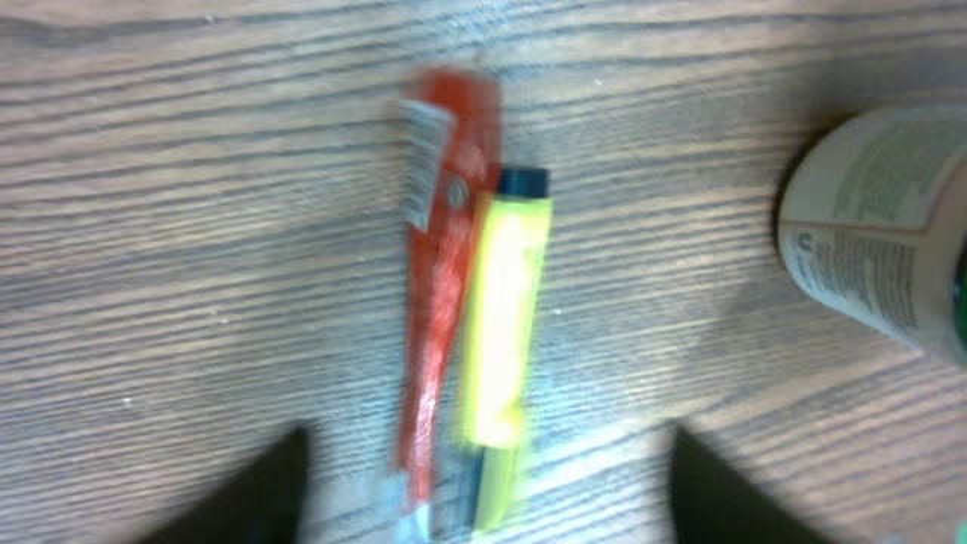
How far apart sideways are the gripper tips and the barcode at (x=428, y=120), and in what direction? Left 16 mm.
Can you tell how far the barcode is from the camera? Around 142 mm.
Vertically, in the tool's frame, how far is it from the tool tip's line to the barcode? Up 50 mm.
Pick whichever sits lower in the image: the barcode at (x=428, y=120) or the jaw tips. The jaw tips.
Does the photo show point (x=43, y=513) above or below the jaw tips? Below.
